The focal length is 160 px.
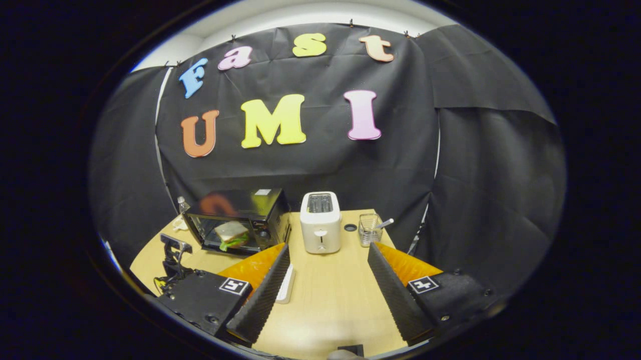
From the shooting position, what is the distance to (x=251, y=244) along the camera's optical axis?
1.548 ft

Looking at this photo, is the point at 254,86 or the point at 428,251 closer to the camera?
the point at 254,86

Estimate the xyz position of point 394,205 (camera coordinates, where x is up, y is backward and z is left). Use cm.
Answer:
(-14.1, -84.6, -41.2)

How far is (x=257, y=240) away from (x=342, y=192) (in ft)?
1.75

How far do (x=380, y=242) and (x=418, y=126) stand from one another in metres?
0.68

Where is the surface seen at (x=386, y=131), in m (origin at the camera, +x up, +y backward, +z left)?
(0.295, -0.723, -0.322)

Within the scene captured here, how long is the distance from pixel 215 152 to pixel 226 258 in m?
0.67

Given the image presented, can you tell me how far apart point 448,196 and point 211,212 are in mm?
1032

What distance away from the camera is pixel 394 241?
0.93m

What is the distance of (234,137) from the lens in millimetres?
750

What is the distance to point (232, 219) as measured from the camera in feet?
1.29

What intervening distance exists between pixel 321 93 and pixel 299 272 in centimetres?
84.8

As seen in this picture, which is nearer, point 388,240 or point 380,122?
point 388,240

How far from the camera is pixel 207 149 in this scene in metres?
0.76

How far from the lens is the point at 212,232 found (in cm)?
49.0

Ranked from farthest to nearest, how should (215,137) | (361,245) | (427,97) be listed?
(215,137)
(427,97)
(361,245)

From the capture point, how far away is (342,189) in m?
0.82

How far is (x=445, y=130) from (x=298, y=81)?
0.81m

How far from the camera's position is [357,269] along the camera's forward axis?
392 millimetres

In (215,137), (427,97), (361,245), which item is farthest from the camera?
(215,137)

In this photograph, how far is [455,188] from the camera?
59.3 centimetres

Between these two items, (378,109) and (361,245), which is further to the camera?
(378,109)

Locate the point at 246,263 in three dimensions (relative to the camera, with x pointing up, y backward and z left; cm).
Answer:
(-7.0, -10.1, 5.9)
